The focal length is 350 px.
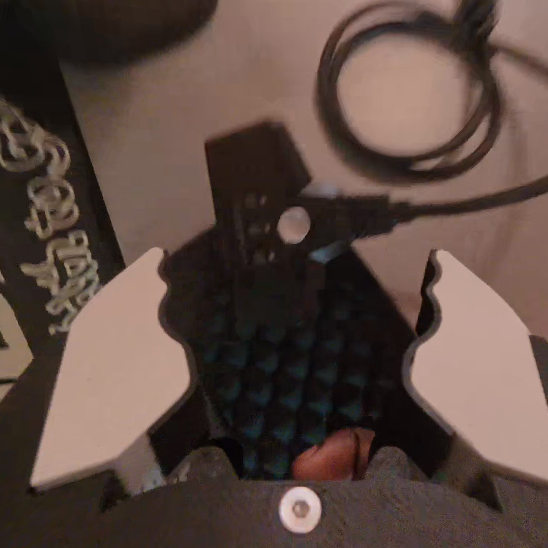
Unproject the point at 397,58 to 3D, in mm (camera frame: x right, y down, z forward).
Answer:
(83, -144, 223)

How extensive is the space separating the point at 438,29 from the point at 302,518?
28.4 centimetres

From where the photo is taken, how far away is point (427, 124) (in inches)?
8.50

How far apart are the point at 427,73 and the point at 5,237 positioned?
27.5 centimetres

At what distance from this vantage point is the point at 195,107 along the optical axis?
0.226m

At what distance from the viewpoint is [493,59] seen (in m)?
0.213

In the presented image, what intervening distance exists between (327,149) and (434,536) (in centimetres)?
20.6

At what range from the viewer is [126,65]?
23.3cm

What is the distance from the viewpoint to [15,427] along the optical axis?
6.9cm

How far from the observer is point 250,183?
0.158 meters

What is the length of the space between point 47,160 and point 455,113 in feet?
0.829

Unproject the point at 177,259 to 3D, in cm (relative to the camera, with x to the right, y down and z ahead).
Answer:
(-5.1, -0.9, 19.9)

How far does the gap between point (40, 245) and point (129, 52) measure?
133 mm

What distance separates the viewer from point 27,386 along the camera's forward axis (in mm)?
76

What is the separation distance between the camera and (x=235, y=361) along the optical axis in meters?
0.185

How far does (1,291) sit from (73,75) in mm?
142

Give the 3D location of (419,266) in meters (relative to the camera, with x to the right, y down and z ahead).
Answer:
(0.089, -0.005, 0.204)

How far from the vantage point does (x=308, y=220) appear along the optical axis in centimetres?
15.5
